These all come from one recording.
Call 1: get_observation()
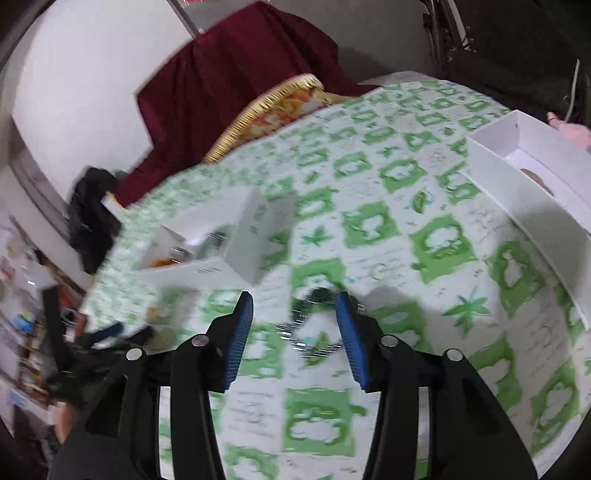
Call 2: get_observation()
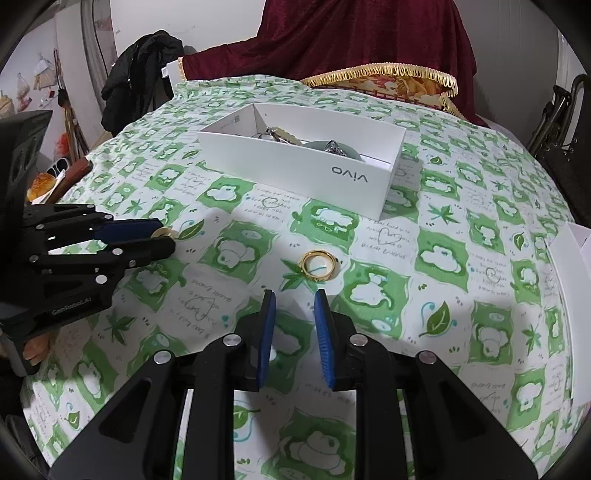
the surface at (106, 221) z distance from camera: 12.7 cm.
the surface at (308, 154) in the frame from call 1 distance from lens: 30.4 cm.
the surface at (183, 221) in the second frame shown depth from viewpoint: 17.5 cm.
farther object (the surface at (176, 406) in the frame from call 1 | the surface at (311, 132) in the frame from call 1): The surface at (311, 132) in the frame from call 1.
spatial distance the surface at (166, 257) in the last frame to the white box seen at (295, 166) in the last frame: 11.9 cm.
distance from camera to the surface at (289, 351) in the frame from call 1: 13.9 cm.
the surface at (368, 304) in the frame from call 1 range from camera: 13.5 cm.
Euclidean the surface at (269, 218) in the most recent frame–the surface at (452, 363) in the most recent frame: 15.9 cm.
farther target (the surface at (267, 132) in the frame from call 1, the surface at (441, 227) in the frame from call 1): The surface at (267, 132) in the frame from call 1.
